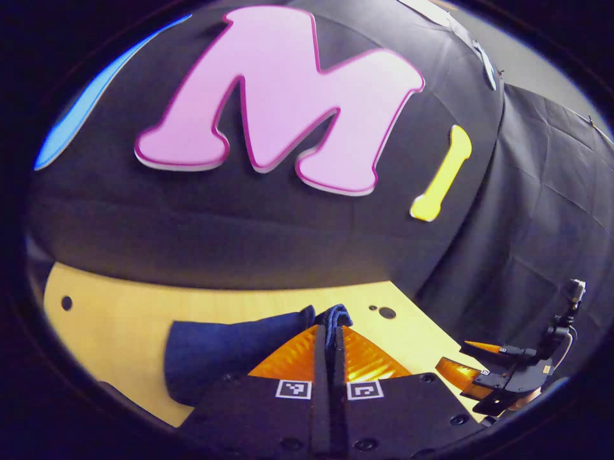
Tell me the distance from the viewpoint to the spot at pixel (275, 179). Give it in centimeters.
24.2 cm.
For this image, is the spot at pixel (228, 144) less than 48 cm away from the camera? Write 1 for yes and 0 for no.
1
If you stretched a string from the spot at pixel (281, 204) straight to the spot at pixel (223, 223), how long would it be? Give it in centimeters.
8.4 cm.
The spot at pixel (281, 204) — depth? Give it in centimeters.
26.6 cm.
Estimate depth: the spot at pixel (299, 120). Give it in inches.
7.6 in.
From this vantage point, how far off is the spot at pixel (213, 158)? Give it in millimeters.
196 mm.
